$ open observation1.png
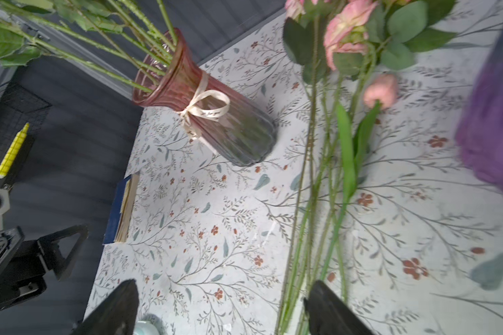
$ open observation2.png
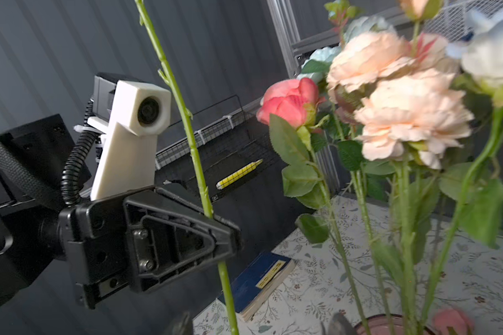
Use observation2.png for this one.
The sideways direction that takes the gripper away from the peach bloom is left.
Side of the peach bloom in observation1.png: right.
